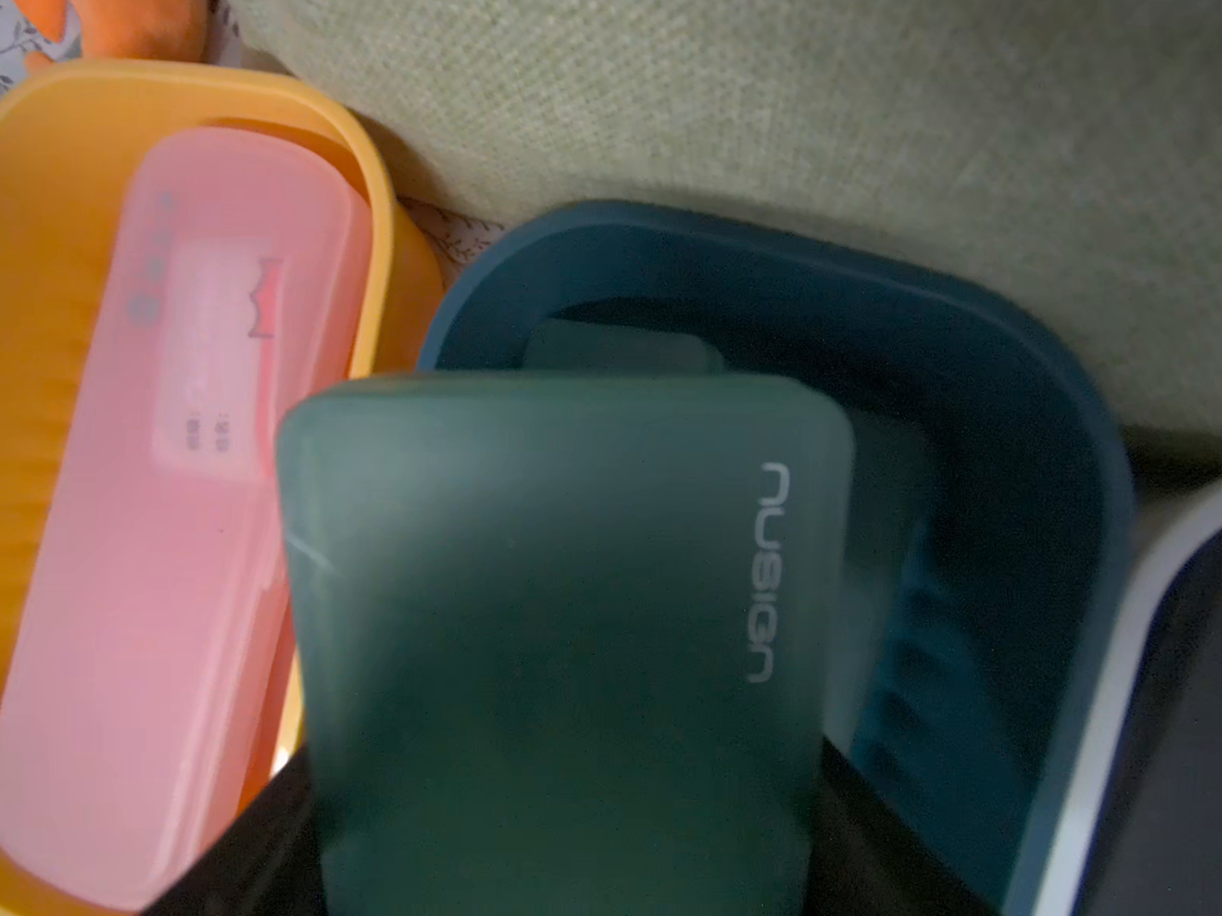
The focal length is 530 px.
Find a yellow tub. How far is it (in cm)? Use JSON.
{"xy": [52, 157], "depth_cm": 18.9}
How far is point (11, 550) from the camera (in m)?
0.204
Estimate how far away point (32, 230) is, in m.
0.193
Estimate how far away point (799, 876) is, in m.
0.080
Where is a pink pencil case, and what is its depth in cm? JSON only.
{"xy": [141, 708], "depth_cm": 16.2}
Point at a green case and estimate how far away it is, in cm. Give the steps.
Location: (564, 548)
Endpoints: (298, 644), (823, 644)
Apparent span = 823 - 298 = 525 px
Actual span ≈ 7.6 cm
Depth = focal length * actual span / apparent span = 530 * 7.6 / 525 = 7.7 cm
